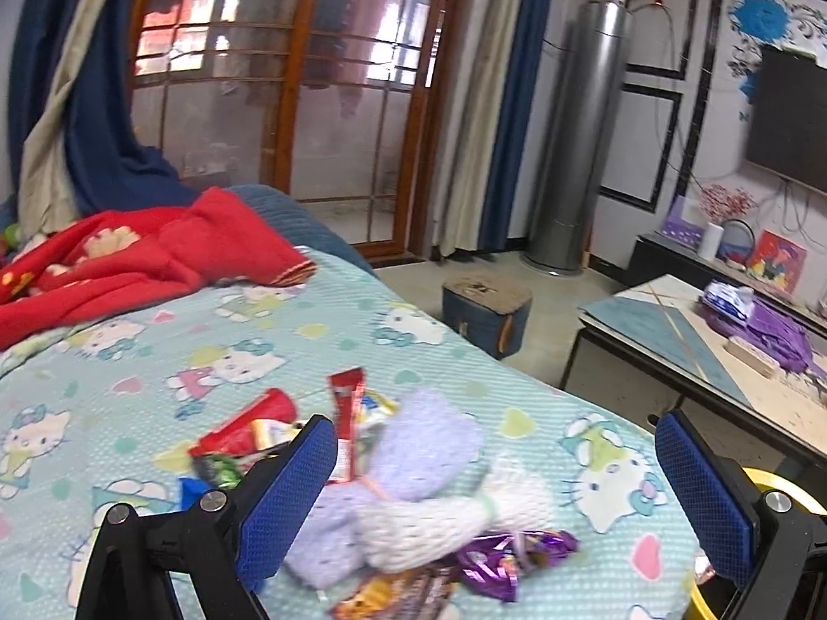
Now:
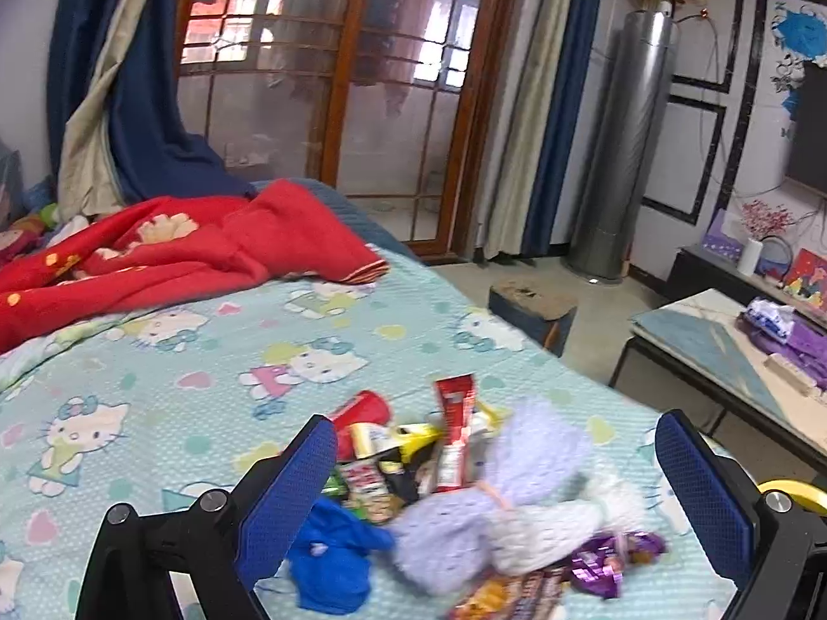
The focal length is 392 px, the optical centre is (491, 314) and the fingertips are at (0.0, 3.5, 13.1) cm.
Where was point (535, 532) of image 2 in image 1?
[398, 528]
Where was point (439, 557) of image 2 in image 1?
[314, 551]
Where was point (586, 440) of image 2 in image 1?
[478, 433]
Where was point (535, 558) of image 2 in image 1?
[404, 555]
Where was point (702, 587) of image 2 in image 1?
[622, 591]
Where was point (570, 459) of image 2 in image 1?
[459, 453]
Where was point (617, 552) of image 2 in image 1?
[515, 552]
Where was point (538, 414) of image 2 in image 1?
[429, 406]
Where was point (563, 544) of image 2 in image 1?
[436, 542]
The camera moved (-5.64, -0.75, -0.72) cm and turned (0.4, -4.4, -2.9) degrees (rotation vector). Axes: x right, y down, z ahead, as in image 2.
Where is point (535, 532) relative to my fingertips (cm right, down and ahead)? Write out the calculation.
Match in image 1: (398, 528)
Lens distortion: too large to triangulate
Depth ≈ 16.7 cm
Right of the camera ≈ 2.2 cm
Down from the camera ≈ 10.5 cm
From the fingertips = (right, down, depth) − fingertips = (2.2, 10.5, 16.7) − (0.0, 3.5, 13.1) = (2.2, 7.0, 3.6) cm
Would closing now pinch that exact spot? no
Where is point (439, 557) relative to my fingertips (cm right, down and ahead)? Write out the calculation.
Match in image 1: (314, 551)
Lens distortion: too large to triangulate
Depth ≈ 16.9 cm
Right of the camera ≈ -2.6 cm
Down from the camera ≈ 12.3 cm
From the fingertips = (right, down, depth) − fingertips = (-2.6, 12.3, 16.9) − (0.0, 3.5, 13.1) = (-2.6, 8.8, 3.8) cm
Would closing now pinch that exact spot? no
